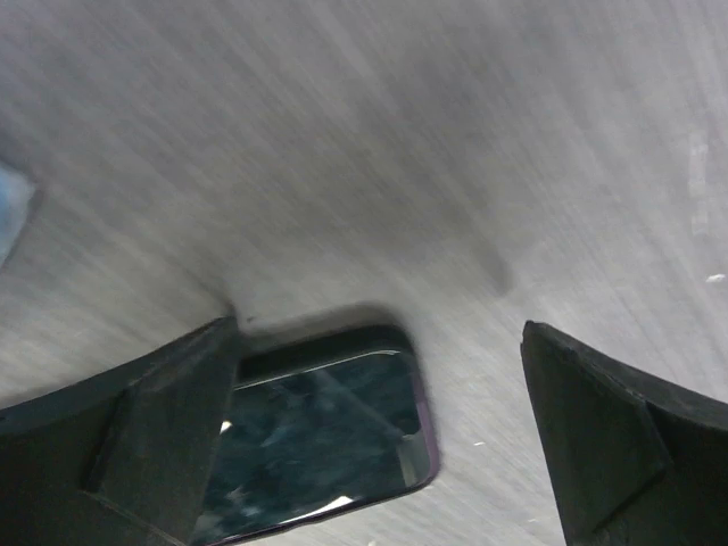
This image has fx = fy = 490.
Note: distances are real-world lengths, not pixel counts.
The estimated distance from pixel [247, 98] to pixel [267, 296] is 5.8 cm.
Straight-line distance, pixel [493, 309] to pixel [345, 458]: 7.5 cm.
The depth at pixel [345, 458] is 17.7 cm.
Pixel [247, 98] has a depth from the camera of 12.4 cm.
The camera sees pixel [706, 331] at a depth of 18.4 cm.
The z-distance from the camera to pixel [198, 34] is 11.6 cm.
